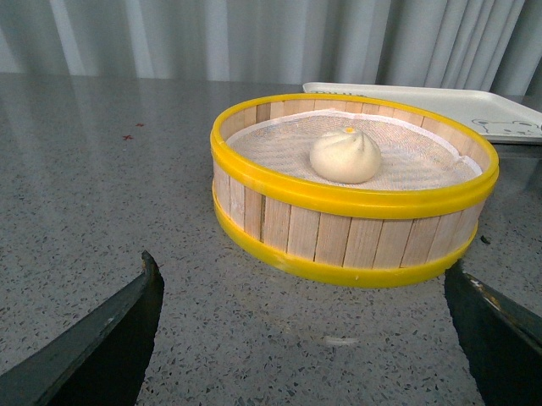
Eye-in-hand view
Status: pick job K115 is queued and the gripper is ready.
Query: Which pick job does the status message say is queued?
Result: The queued pick job is K115.
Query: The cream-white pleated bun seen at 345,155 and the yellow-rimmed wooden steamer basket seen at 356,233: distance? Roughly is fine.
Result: I get 9 centimeters.
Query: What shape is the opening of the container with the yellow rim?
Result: Round
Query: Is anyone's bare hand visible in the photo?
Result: No, none is visible.
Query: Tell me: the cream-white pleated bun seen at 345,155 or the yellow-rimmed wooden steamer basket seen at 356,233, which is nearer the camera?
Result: the yellow-rimmed wooden steamer basket
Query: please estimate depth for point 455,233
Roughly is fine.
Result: That's 21 centimeters.
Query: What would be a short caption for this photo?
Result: A bun in a yellow-rimmed steamer on a gray table
